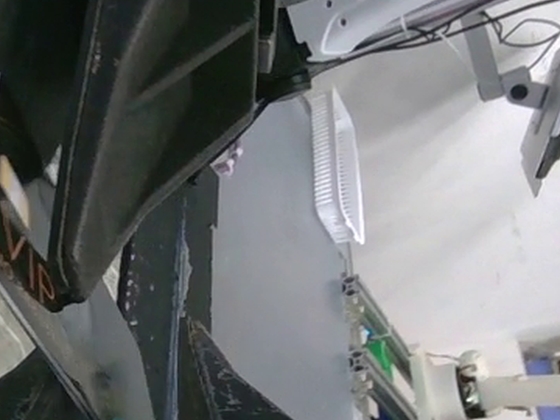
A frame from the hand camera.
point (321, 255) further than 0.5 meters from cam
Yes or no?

yes

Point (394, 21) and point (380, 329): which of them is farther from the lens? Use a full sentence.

In this photo, of point (394, 21) and point (380, 329), the more distant one is point (380, 329).

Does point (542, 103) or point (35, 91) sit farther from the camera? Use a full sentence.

Ranking point (542, 103) and point (35, 91) by depth, the farther comes out as point (542, 103).

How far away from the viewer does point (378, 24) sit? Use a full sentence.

Relative to the camera, point (378, 24) sits at a depth of 0.546 meters.

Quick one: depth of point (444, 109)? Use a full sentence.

From the lens, point (444, 109) is about 1.386 meters away.

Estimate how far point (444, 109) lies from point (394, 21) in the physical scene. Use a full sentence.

The distance of point (394, 21) from point (444, 109) is about 0.876 meters.

